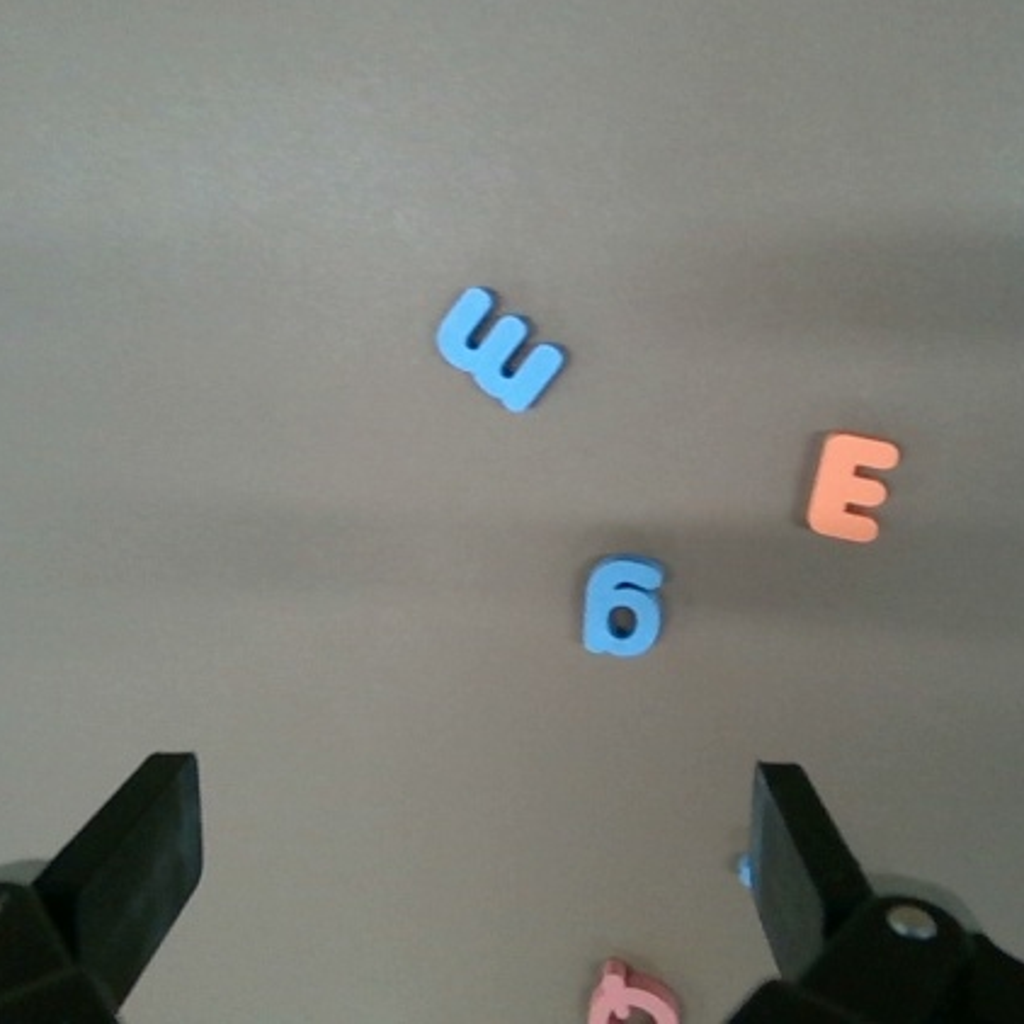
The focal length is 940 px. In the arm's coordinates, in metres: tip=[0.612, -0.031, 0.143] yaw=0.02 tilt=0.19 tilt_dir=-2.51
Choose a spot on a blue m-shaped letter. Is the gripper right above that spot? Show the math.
Blue m-shaped letter: pixel (467, 350)
Where the gripper would land: (575, 553)
Offset right in the image ≈ -0.032 m
Offset up in the image ≈ 0.067 m
Image right, in the arm's axes = (cos(yaw), sin(yaw)) = (cos(0.02), sin(0.02)) = (1.000, 0.020)
Image up, in the arm's axes = (-sin(yaw), cos(yaw)) = (-0.020, 1.000)
Move = offset right × image right + offset up × image up = -0.032 × (1.000, 0.020) + 0.067 × (-0.020, 1.000) = (-0.033, 0.066) m
Target = tip + move = (0.612, -0.031) + (-0.033, 0.066) = (0.579, 0.035) m
Distance to move = √((-0.033)² + 0.066²) = 0.074 m
Lined up (within 0.02 m)? 0.074 ≥ 0.02, so no
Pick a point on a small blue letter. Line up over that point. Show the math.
Small blue letter: pixel (629, 581)
Where the gripper would land: (575, 553)
Offset right in the image ≈ 0.019 m
Offset up in the image ≈ -0.006 m
Image right, in the arm's axes = (cos(yaw), sin(yaw)) = (cos(0.02), sin(0.02)) = (1.000, 0.020)
Image up, in the arm's axes = (-sin(yaw), cos(yaw)) = (-0.020, 1.000)
Move = offset right × image right + offset up × image up = 0.019 × (1.000, 0.020) + (-0.006) × (-0.020, 1.000) = (0.019, -0.006) m
Target = tip + move = (0.612, -0.031) + (0.019, -0.006) = (0.631, -0.037) m
Distance to move = √(0.019² + (-0.006)²) = 0.01992 m
Lined up already (within 0.02 m)? 0.01992 < 0.02, so yes
